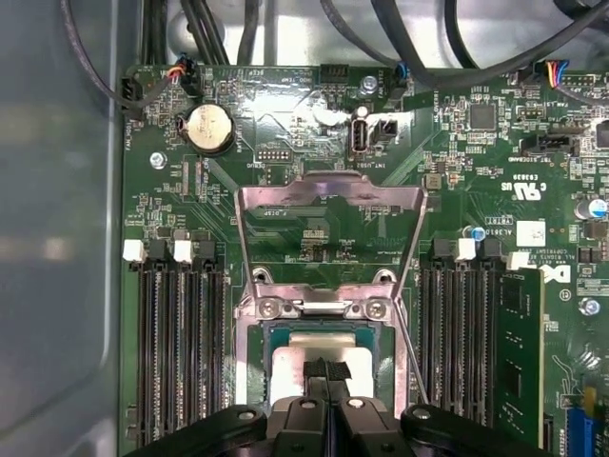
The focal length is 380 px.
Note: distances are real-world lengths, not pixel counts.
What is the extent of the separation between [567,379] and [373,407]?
0.382 feet

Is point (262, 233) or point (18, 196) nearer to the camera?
point (18, 196)

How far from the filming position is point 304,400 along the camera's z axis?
11.7 centimetres

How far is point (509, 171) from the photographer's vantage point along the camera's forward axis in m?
0.172

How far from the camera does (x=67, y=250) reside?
13.6 centimetres

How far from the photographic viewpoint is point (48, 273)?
4.96 inches

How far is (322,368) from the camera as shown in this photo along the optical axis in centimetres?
14.9

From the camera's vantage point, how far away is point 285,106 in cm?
17.2

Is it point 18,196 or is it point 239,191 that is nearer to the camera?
point 18,196

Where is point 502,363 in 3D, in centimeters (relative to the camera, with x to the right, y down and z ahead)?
(8.5, 5.6, 15.9)

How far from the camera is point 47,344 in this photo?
126mm

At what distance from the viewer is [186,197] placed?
0.171 metres

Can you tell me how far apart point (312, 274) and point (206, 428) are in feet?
0.281

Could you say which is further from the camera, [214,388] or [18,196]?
[214,388]

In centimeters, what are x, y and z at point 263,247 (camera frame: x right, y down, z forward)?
(-1.9, 0.6, 17.1)

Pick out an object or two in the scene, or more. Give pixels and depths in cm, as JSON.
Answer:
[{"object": "cpu", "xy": [291, 371], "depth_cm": 16.1}, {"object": "socket", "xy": [313, 307], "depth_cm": 16.5}, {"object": "load plate", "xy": [329, 223], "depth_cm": 17.1}, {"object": "motherboard", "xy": [285, 143], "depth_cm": 17.2}]

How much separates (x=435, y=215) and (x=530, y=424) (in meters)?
0.090

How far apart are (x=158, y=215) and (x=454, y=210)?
0.135 m
